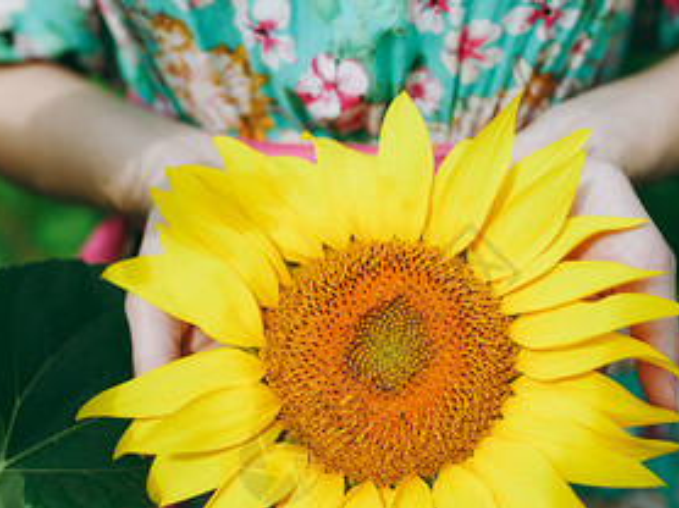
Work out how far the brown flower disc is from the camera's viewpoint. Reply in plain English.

I'd say 0.512 m.

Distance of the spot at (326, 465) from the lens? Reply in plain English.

It's 0.497 m away.

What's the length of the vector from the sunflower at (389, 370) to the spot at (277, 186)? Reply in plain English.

Close to 0.076 m.

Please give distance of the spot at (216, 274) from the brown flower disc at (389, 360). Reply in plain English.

I'd say 0.072 m.

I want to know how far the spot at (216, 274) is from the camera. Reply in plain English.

That's 0.478 m.

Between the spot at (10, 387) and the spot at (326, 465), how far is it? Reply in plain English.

Around 0.118 m.

